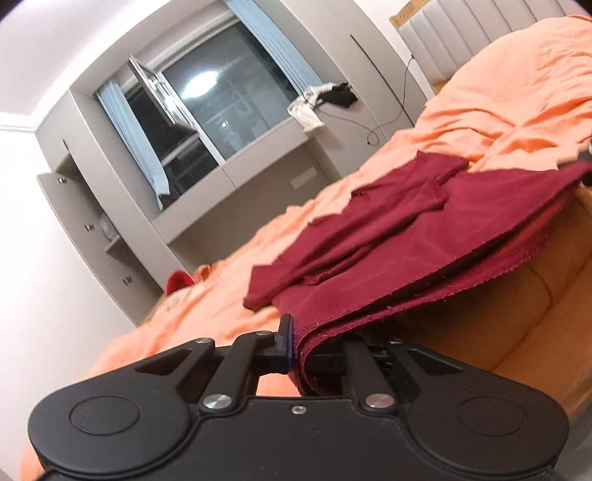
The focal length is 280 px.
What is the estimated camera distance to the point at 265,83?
2473 millimetres

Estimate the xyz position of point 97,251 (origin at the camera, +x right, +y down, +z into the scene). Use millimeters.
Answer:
(-1666, -28, 1776)

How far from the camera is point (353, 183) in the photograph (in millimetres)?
733

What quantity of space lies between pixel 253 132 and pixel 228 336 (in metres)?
2.61

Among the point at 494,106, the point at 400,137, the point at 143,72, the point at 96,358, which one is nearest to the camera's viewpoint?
the point at 494,106

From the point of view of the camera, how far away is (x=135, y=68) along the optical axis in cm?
157.9

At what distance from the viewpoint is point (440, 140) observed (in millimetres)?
523

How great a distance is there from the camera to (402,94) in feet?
5.97

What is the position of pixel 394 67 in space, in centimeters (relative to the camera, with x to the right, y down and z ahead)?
(72.2, -149.3, 175.3)

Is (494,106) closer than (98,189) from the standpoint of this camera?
Yes

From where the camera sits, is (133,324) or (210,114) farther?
(210,114)

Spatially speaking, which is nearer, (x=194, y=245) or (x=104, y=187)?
(x=104, y=187)

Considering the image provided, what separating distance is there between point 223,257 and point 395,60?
2305 mm

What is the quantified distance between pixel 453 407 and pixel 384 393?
0.02 meters

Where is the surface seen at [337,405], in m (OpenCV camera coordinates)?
(0.008, 0.038, 0.062)

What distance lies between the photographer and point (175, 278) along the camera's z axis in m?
1.32

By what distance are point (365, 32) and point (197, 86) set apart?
174.6 cm

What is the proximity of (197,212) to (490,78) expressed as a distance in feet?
6.21

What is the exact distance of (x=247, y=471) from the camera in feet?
0.14

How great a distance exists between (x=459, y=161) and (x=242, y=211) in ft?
7.25

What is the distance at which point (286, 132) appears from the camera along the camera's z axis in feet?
5.98

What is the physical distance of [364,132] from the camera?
1876mm

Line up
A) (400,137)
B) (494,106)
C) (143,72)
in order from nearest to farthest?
(494,106) → (400,137) → (143,72)
